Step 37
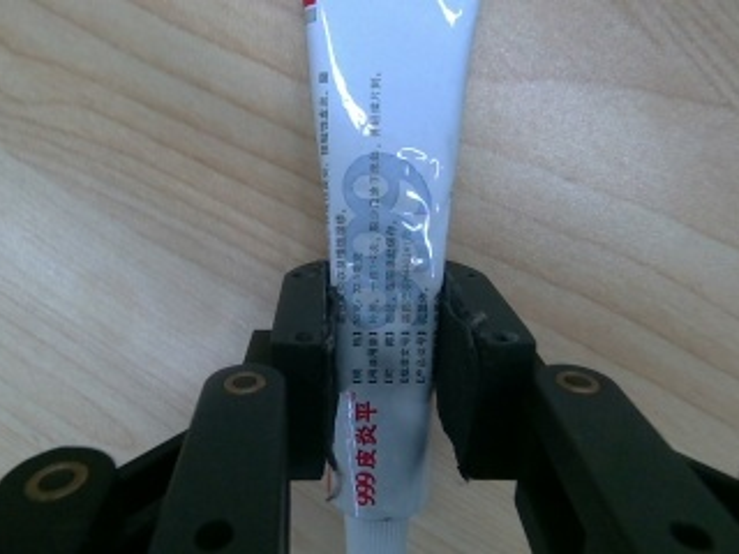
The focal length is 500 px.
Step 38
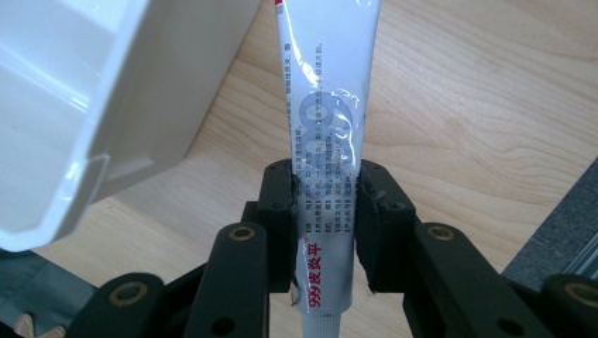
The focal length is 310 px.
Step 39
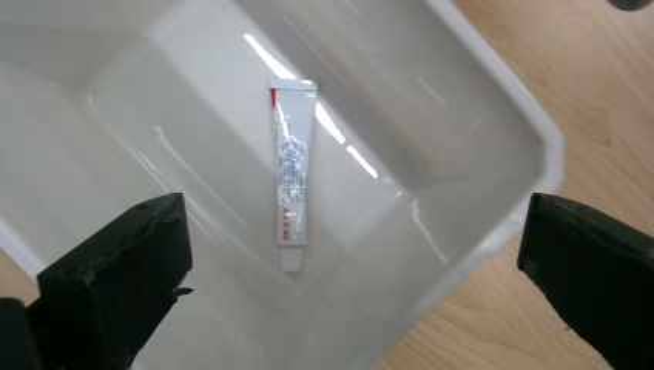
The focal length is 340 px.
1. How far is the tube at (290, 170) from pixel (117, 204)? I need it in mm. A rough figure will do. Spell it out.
One hundred ten millimetres.
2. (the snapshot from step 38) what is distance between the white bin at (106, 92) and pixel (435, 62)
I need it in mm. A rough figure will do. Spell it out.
One hundred ninety-six millimetres.
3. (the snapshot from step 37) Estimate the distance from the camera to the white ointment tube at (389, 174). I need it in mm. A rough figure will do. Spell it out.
Seventy-five millimetres.
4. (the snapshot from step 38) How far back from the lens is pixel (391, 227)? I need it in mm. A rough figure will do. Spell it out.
Seventy-five millimetres.
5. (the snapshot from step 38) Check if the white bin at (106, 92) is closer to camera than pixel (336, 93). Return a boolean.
False
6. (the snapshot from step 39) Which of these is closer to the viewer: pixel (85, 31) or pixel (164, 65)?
Pixel (85, 31).
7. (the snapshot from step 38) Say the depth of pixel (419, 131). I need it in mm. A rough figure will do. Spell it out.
Two hundred nineteen millimetres.
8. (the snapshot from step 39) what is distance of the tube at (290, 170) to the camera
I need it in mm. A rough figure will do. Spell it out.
Two hundred forty-three millimetres.
